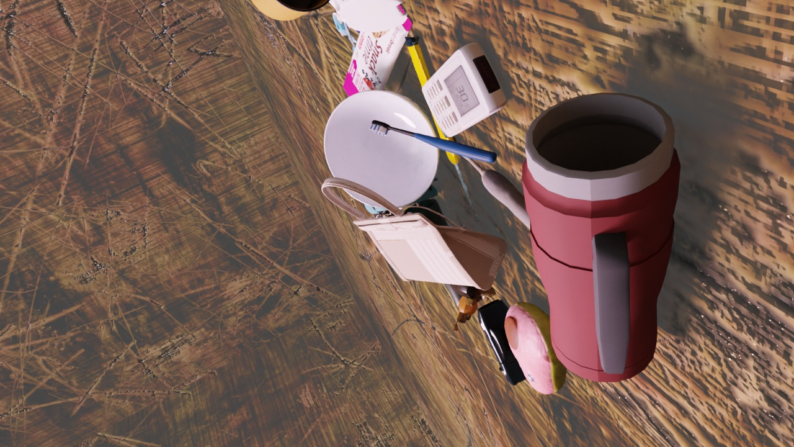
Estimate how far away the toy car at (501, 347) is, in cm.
74.0
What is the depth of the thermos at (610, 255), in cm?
36.4
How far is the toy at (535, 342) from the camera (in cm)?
62.6
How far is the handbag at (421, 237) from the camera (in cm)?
66.9
